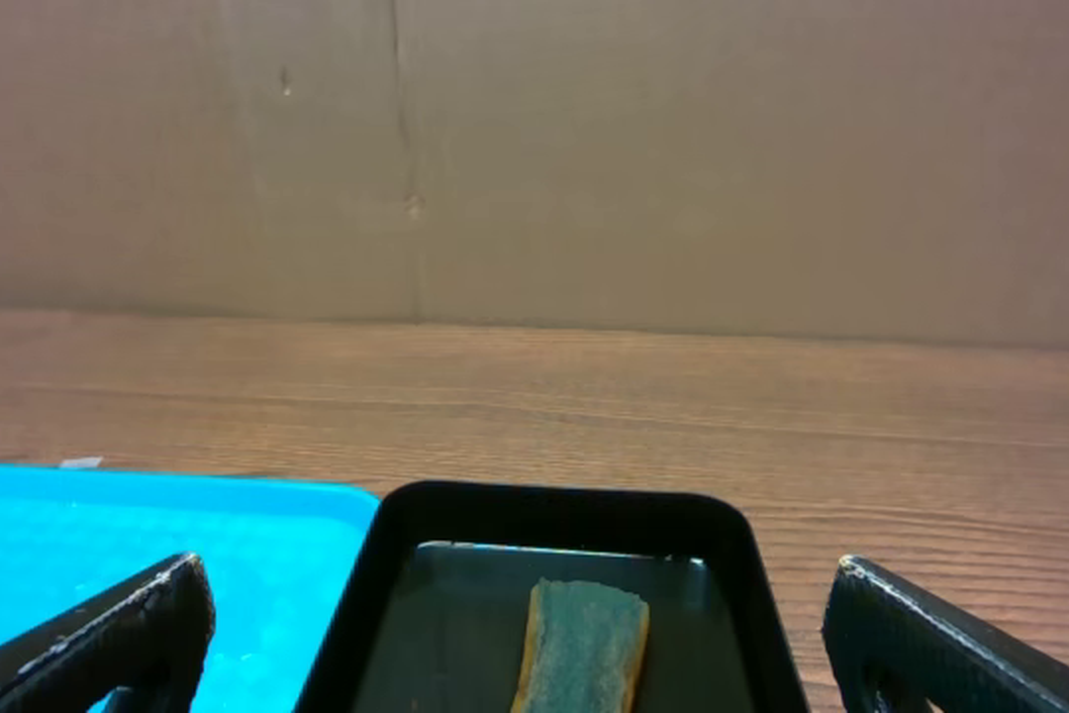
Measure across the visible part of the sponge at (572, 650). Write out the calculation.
Physical span ≈ 4.9 cm
Edge pixels: (524, 642), (639, 662)
Span in the image = √((639 − 524)² + (662 − 642)²) = 117 px
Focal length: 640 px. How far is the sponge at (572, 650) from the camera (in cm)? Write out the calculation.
Depth = focal length × physical span ÷ span in the image = 640 × 4.9 ÷ 117 = 26.8 cm
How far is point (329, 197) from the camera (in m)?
0.608
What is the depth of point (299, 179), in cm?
60.3
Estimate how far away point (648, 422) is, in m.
0.485
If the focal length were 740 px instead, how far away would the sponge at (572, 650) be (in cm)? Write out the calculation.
Depth = focal length × physical span ÷ span in the image = 740 × 4.9 ÷ 117 = 31.0 cm
